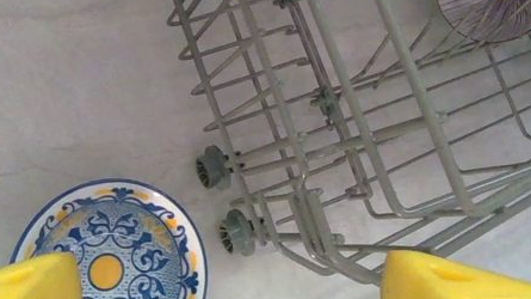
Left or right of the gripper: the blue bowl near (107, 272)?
left
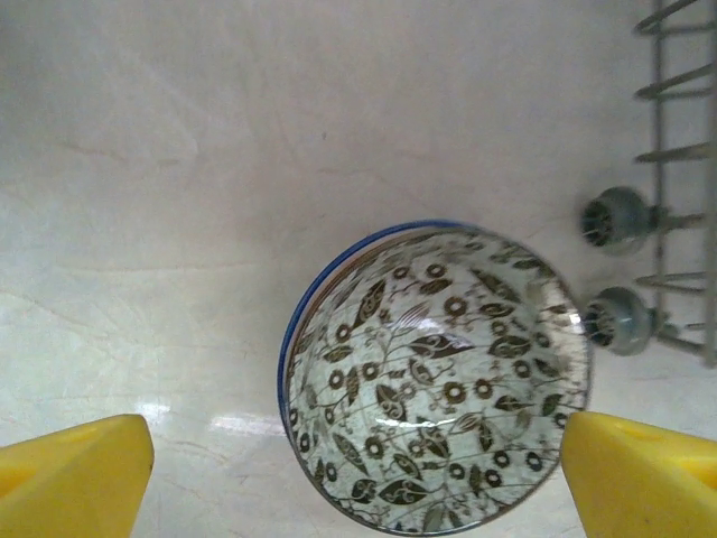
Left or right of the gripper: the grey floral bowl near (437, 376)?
right
